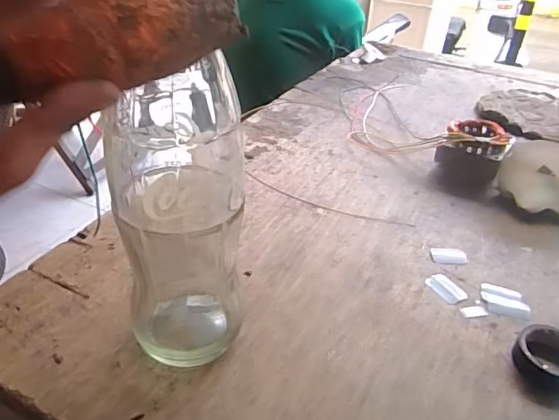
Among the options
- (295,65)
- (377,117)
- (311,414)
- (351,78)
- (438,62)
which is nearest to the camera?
(311,414)

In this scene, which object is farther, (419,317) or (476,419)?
(419,317)

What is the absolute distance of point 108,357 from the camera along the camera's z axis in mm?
344

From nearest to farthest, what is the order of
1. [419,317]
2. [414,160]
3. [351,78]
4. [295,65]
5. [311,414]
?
[311,414] < [419,317] < [414,160] < [351,78] < [295,65]

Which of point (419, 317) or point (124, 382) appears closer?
point (124, 382)

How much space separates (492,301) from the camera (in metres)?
0.409

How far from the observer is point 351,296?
0.406 metres

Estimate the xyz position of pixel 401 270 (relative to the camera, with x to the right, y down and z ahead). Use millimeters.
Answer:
(111, 55, 437)

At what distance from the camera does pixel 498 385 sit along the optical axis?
34.2 cm

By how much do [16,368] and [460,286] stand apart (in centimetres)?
35.7

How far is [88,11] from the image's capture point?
0.175 meters

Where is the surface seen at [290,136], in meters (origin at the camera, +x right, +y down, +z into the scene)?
(0.016, -0.100, 0.656)

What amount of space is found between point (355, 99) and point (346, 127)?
0.381 feet

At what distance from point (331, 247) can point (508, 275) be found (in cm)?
16.3

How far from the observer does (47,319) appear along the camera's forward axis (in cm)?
36.9

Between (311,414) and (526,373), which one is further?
(526,373)

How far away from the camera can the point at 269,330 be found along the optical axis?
14.55 inches

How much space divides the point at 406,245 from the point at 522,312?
0.381 ft

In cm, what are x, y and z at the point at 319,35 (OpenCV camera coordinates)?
(9.1, -39.2, 107.8)

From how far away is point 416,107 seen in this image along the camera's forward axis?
0.762 metres

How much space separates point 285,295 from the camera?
40.3cm

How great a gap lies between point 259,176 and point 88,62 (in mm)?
391

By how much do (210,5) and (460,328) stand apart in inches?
12.28
